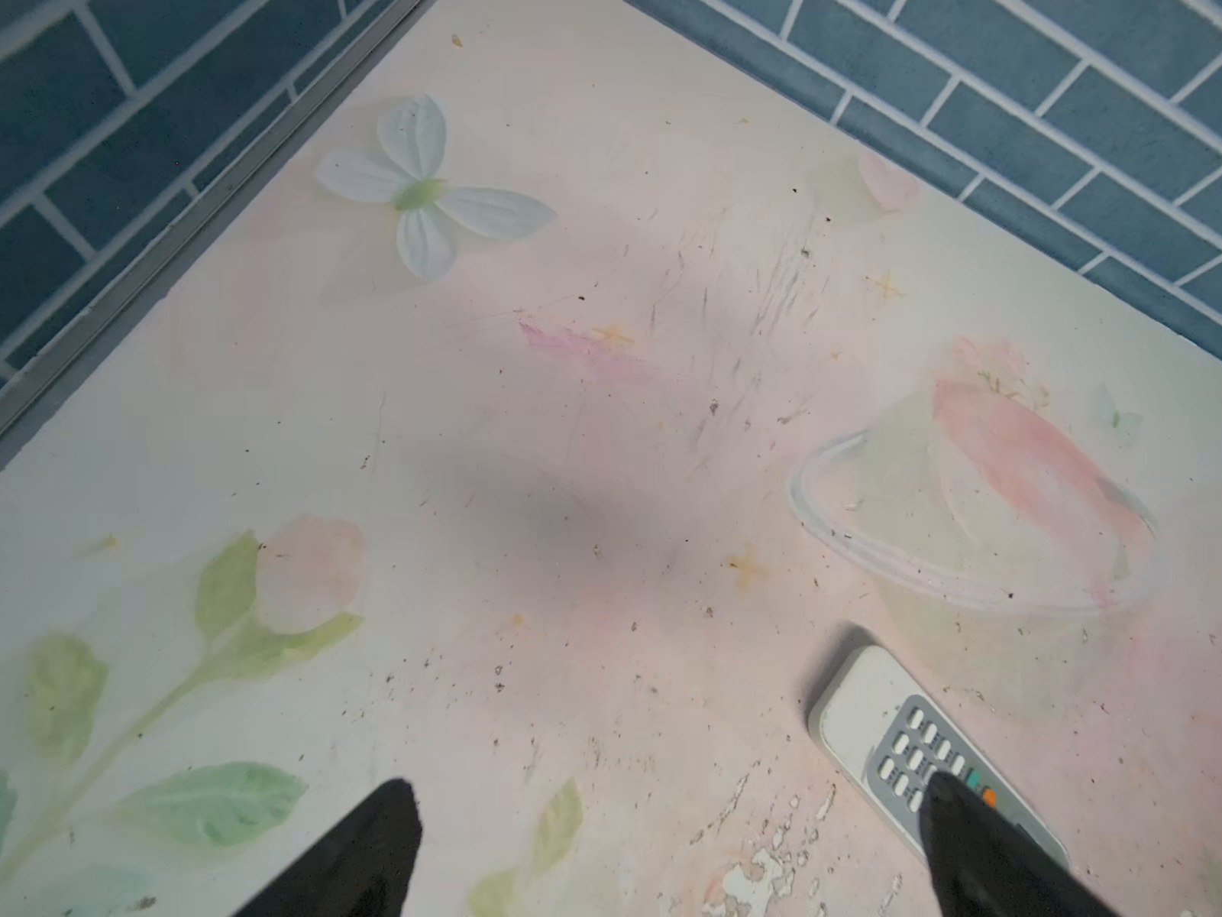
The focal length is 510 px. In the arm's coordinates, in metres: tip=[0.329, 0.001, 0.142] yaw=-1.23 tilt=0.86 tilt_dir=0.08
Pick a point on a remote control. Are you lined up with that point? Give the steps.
Remote control: at (890, 740)
Where the gripper would land, going straight down: (566, 747)
Error right in the image ≈ 0.145 m
Error up in the image ≈ 0.000 m
Image right, in the arm's axes = (cos(yaw), sin(yaw)) = (cos(-1.23), sin(-1.23)) = (0.334, -0.942)
Image up, in the arm's axes = (-sin(yaw), cos(yaw)) = (0.942, 0.334)
Move = error right × image right + error up × image up = 0.145 × (0.334, -0.942) + 0.000 × (0.942, 0.334) = (0.048, -0.137) m
Target = tip + move = (0.329, 0.001) + (0.048, -0.137) = (0.377, -0.136) m
Length of the move = √(0.048² + (-0.137)²) = 0.145 m
Lined up (within 0.02 m)? 0.145 ≥ 0.02, so no
